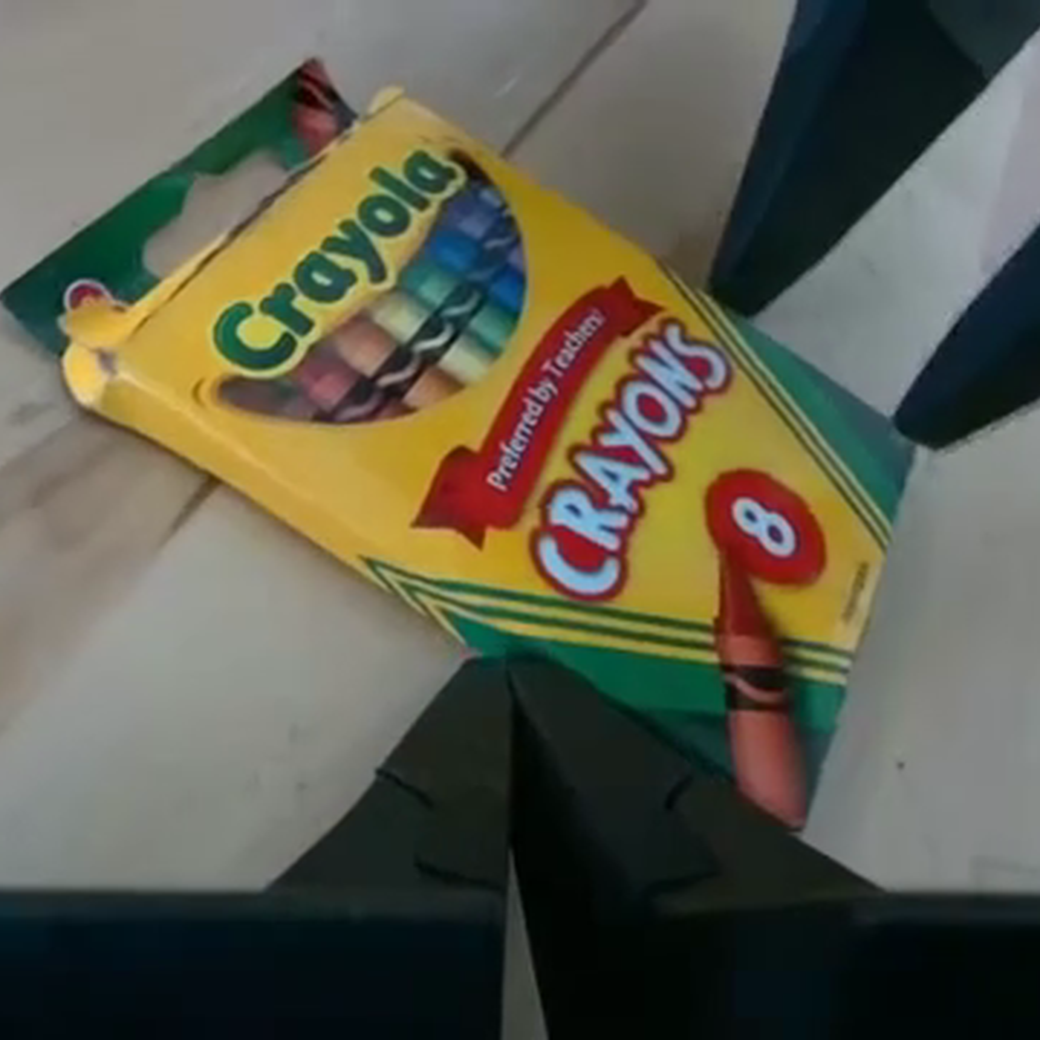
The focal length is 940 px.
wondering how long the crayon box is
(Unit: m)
Roughly 0.109m.
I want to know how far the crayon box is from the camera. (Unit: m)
Roughly 0.118m.
